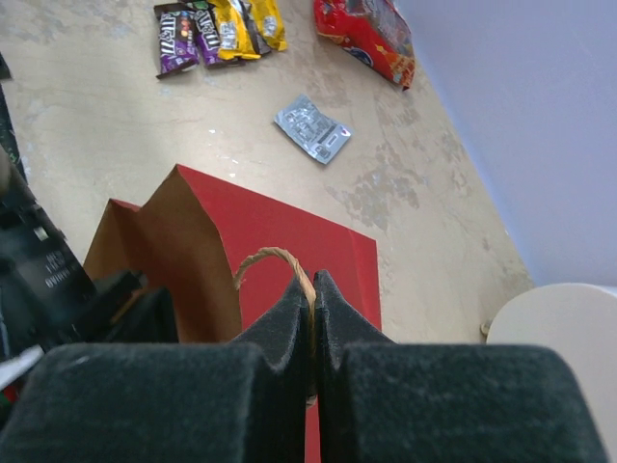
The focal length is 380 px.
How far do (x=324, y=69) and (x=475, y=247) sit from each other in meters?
0.41

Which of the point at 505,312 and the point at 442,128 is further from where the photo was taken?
the point at 442,128

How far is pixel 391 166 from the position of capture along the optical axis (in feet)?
2.11

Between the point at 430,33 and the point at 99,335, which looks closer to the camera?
the point at 99,335

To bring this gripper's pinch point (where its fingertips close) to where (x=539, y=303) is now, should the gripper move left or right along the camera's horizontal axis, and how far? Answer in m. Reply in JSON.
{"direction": "right", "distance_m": 0.294}

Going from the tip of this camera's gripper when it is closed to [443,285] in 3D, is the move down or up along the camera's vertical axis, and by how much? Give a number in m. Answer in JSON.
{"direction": "down", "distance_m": 0.061}

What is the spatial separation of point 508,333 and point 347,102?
0.44 m

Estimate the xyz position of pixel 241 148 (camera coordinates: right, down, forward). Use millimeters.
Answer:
(-105, -126, 539)

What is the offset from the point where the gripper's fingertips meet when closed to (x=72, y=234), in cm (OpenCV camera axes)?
(-26.9, -1.8, 26.9)

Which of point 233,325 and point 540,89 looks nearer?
point 233,325

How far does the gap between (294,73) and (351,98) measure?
0.352 feet

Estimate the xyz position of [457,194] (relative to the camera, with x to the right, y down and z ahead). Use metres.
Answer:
(0.258, -0.077, 0.684)

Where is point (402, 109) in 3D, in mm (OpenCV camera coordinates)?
(163, -236, 702)

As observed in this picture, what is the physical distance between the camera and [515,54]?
2.096 ft

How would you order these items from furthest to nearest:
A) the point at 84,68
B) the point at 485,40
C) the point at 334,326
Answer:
the point at 485,40 > the point at 84,68 > the point at 334,326

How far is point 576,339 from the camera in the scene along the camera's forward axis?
0.44 m

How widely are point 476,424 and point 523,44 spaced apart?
760 mm

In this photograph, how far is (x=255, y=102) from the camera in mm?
576

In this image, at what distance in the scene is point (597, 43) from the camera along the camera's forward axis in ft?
1.78

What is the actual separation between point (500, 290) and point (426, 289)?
16.0 cm

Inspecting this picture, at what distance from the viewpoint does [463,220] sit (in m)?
0.67

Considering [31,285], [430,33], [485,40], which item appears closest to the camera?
[31,285]

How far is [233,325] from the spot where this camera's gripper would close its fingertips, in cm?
7.9

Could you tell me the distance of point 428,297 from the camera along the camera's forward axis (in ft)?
1.91

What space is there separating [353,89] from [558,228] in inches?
16.88

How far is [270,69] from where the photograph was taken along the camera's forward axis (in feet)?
2.00

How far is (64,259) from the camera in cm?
19.8
